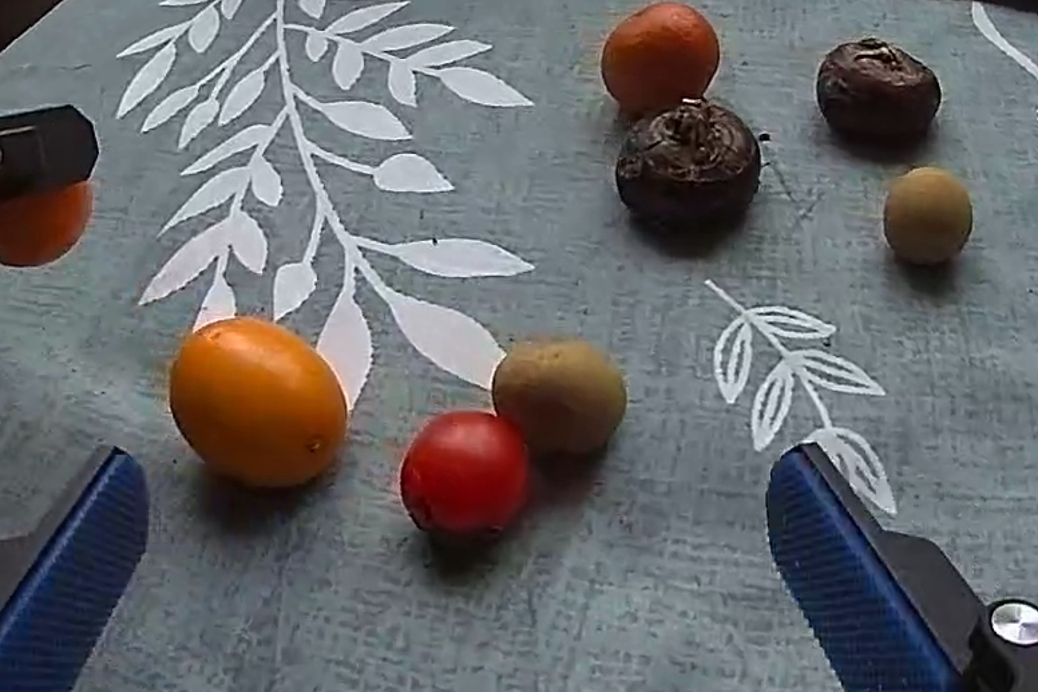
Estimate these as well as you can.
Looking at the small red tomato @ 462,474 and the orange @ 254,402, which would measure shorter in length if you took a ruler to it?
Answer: The small red tomato
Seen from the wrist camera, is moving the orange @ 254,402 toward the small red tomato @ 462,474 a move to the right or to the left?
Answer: Right
